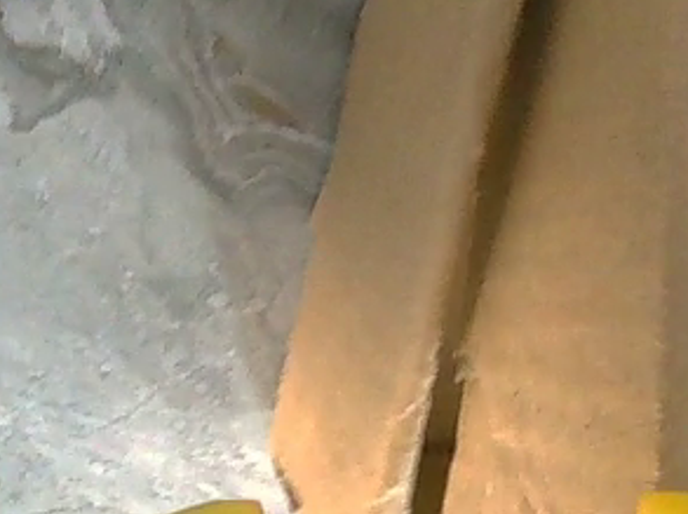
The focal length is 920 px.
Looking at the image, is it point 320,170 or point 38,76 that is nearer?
point 38,76

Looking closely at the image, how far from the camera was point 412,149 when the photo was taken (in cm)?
14.3

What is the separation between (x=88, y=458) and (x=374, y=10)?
103 millimetres

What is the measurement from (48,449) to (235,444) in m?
0.036

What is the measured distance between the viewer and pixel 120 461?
0.190 metres

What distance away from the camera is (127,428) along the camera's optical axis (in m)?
0.188

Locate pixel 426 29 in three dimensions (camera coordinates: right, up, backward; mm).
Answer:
(13, 36, -143)

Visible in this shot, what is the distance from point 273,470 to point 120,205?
68 mm

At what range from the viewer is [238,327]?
0.186 metres

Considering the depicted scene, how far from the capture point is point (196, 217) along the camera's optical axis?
6.88 inches

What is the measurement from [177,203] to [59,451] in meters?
0.055

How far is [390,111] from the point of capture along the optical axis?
0.495 feet

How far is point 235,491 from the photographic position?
7.90 inches

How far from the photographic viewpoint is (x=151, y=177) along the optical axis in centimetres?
17.0

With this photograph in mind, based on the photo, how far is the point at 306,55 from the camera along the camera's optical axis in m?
0.169

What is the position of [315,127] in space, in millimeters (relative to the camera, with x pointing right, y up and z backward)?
(-5, 25, -175)

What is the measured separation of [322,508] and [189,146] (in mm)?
70

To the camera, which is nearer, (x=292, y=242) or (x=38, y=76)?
(x=38, y=76)

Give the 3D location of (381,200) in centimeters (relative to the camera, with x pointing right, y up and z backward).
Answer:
(0.6, 0.9, -15.3)
